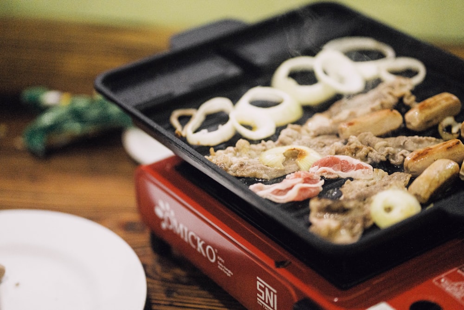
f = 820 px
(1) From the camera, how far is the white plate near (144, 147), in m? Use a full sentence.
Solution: Along the camera's viewing axis, the white plate near (144, 147) is 0.955 m out.
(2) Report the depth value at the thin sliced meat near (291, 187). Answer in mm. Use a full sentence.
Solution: Seen from the camera, the thin sliced meat near (291, 187) lies at a depth of 669 mm.
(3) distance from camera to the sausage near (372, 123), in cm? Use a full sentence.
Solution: The estimated depth of the sausage near (372, 123) from the camera is 73.5 cm.
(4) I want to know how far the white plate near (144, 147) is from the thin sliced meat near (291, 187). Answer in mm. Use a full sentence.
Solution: From the white plate near (144, 147) to the thin sliced meat near (291, 187) it is 325 mm.
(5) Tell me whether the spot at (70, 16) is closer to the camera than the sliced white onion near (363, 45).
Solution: nope
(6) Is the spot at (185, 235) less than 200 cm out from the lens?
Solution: yep
